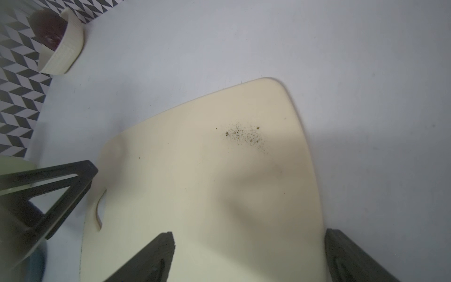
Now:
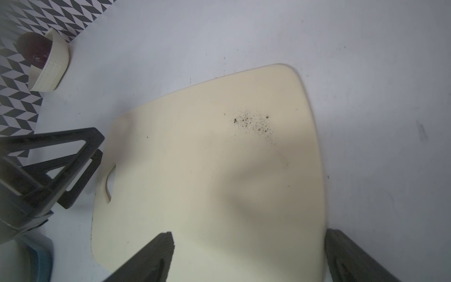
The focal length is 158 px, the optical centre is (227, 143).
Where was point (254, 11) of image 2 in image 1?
[307, 54]
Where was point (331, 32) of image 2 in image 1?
[411, 111]
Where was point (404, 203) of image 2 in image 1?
out of view
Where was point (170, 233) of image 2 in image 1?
on the gripper
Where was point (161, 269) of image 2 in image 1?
on the gripper
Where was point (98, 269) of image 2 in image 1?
out of view
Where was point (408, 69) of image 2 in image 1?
out of view
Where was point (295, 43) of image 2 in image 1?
[360, 111]
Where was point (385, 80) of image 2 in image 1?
out of view
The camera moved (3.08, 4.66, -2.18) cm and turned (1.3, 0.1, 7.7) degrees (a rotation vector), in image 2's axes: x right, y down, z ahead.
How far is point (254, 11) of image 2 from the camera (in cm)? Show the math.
Match in image 1: (307, 54)
Lens distortion: small, but non-square pixels can throw off triangulation
Depth by eye ~ 15.5 cm
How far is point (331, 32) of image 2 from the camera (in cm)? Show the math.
Match in image 1: (411, 111)
Lens distortion: small, but non-square pixels can throw off triangulation
Depth by eye ~ 11.8 cm
